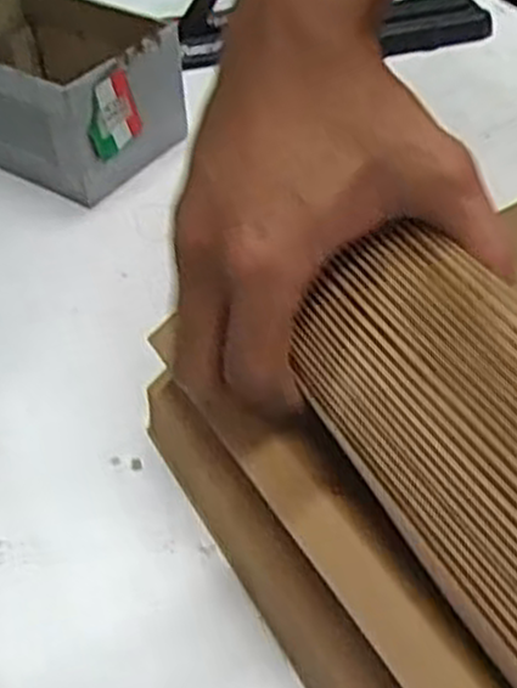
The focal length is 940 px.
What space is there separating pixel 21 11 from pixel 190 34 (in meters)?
0.15

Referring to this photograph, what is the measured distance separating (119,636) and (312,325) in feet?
0.49

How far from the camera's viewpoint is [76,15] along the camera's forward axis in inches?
24.94

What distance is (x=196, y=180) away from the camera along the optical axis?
1.057ft

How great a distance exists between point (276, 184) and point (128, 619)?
0.19m

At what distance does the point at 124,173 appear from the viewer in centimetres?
57.1

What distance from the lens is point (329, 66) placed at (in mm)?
295

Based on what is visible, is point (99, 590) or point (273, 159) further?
point (99, 590)

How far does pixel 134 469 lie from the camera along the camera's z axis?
1.418 ft

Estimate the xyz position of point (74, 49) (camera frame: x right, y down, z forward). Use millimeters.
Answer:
(-131, -211, 653)

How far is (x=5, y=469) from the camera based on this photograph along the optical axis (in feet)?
1.45

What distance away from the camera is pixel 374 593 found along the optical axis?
30.4 centimetres

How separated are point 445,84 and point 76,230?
28.3 centimetres

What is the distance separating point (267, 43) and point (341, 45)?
0.080ft

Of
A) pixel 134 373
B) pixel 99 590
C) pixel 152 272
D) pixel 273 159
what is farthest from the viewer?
pixel 152 272

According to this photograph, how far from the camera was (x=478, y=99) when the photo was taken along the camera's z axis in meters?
0.63

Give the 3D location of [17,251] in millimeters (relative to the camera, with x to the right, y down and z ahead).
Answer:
(-139, -55, 545)

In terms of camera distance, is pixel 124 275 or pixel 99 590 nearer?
pixel 99 590

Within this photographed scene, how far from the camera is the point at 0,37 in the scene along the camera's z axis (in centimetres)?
63.0

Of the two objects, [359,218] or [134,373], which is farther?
[134,373]

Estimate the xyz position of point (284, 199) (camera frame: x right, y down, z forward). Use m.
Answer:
(0.008, -0.045, 0.288)

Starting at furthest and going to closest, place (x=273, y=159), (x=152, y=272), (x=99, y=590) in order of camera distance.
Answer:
(x=152, y=272) > (x=99, y=590) > (x=273, y=159)

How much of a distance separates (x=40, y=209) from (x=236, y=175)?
30.9 cm
